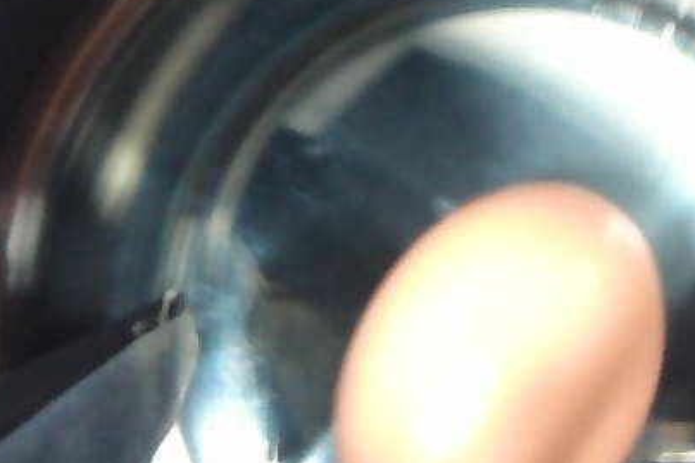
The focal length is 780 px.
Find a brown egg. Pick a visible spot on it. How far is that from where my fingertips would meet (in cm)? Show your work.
Where the fingertips would meet: pixel (464, 315), depth ≈ 13.4 cm
Brown egg: pixel (499, 375), depth ≈ 9.7 cm
Forward = object depth − fingertip depth = 9.7 − 13.4 = -3.7 cm
Right of the fingertips ≈ 0.4 cm
Down from the fingertips ≈ 0.1 cm
Total distance = √(forward² + right² + down²) = √((-3.7)² + 0.4² + 0.1²) = 3.7 cm
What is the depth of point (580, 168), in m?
0.159
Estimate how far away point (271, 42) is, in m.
0.156
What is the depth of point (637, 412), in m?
0.110
